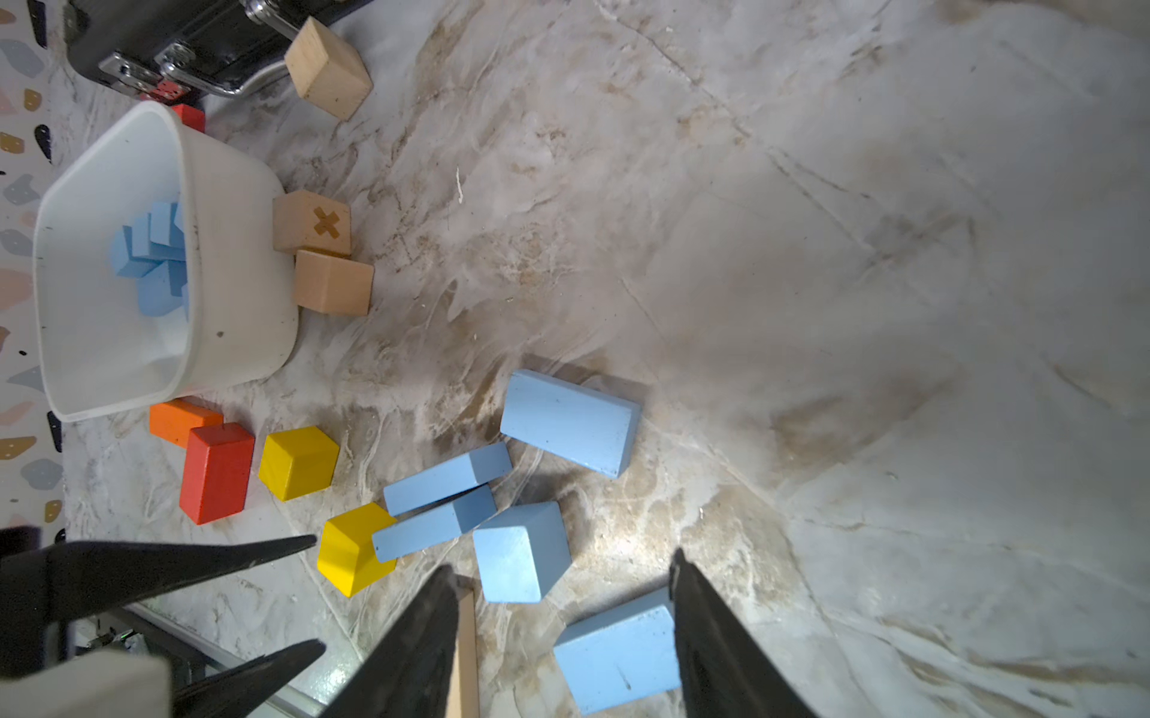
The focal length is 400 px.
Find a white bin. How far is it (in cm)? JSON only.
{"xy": [121, 360], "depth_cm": 35.4}
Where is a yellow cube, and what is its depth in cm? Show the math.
Location: (349, 564)
Edge pixels: (339, 515), (378, 579)
Size in pixels = √((378 − 339)² + (579 − 515)²) = 75 px
Physical size ≈ 4.1 cm
Distance = focal length × physical size ÷ size in pixels = 400 × 4.1 ÷ 75 = 21.9 cm
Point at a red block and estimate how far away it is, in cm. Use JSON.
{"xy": [217, 465], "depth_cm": 28.8}
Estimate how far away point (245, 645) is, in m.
0.316
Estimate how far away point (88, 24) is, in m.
0.273
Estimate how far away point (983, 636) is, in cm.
13.0
